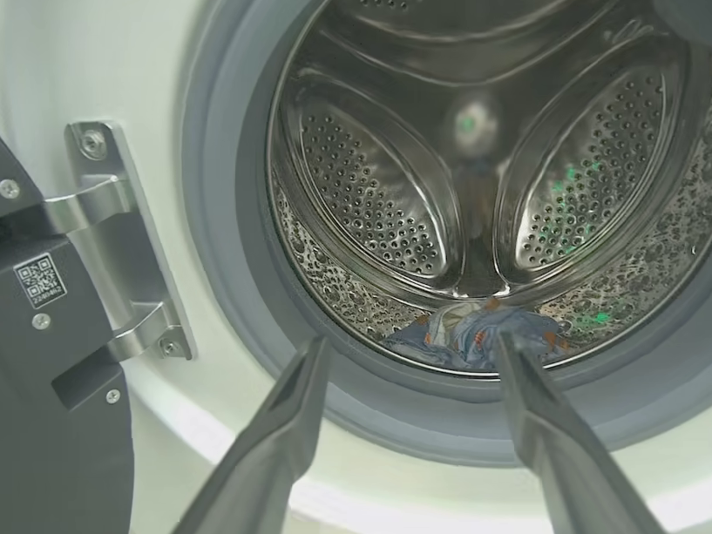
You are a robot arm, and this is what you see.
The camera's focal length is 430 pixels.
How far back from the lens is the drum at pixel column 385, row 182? 23.7 inches.
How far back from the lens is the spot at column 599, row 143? 20.2 inches.
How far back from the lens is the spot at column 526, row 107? 19.8 inches.
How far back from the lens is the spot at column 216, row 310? 10.5 inches.
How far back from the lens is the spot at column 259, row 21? 7.4 inches.
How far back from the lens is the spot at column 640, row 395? 10.4 inches.
